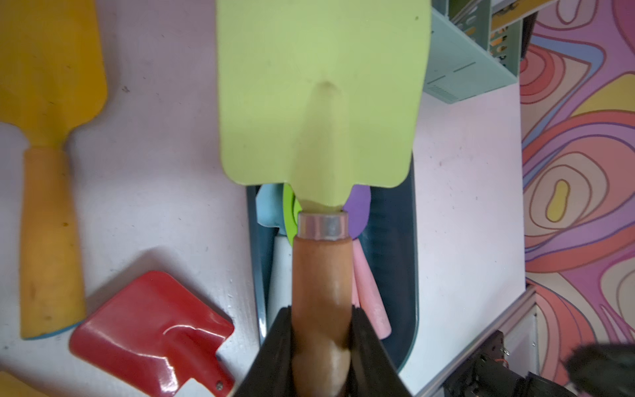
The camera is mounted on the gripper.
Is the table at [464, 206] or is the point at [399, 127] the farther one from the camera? The table at [464, 206]
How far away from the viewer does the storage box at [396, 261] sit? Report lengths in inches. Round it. 10 in
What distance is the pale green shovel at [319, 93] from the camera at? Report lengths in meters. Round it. 0.08 m
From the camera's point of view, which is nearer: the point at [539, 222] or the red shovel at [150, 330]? The red shovel at [150, 330]
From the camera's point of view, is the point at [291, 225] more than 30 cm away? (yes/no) No
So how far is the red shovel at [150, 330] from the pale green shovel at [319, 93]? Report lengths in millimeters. 201 mm
